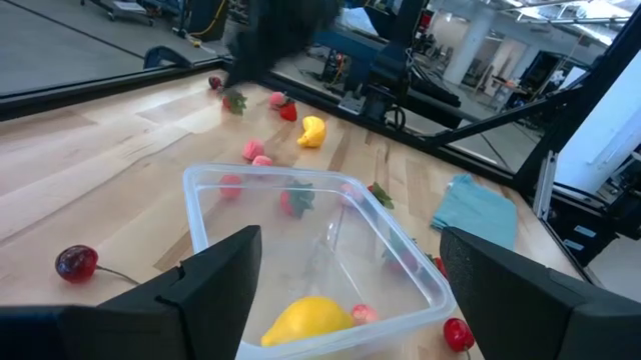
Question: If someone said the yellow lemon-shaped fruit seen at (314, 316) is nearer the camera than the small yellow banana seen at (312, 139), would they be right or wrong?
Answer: right

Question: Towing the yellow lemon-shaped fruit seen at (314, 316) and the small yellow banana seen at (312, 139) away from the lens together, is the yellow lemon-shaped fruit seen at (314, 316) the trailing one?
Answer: yes

